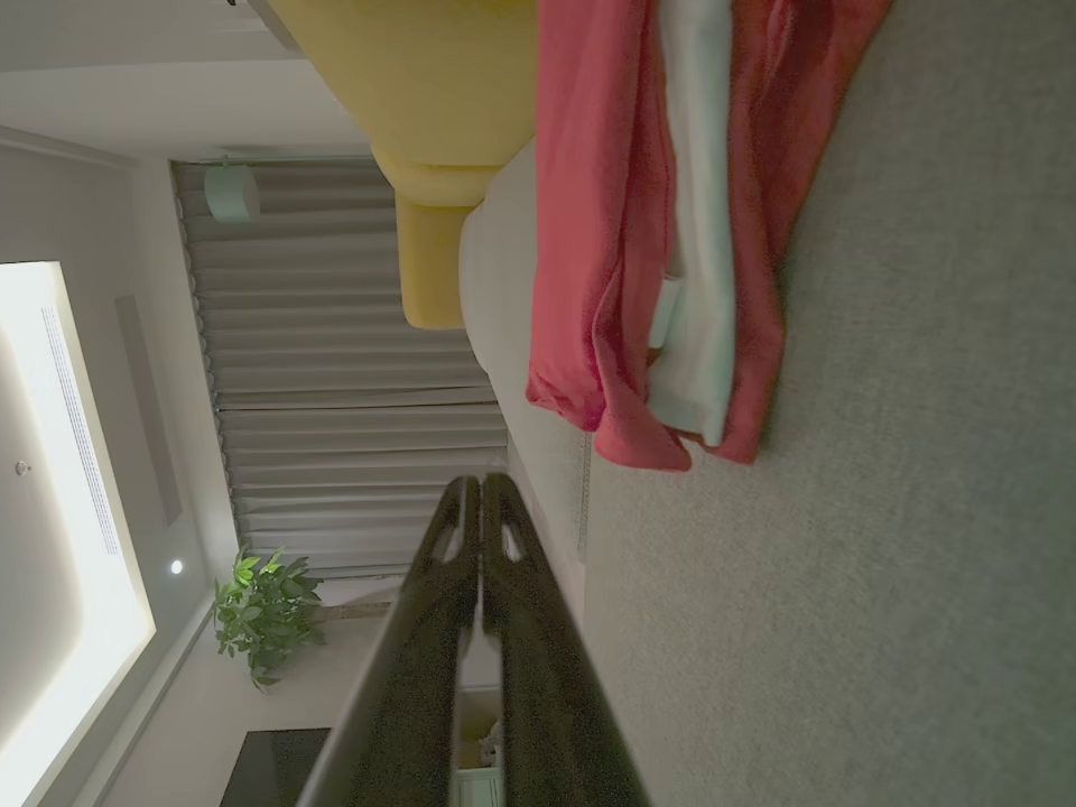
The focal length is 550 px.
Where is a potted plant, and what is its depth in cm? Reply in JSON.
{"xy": [268, 601], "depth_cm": 338.4}
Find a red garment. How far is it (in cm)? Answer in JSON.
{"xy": [801, 40], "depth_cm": 13.8}
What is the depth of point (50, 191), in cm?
258.3
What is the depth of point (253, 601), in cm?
337.1
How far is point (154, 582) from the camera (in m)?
3.396
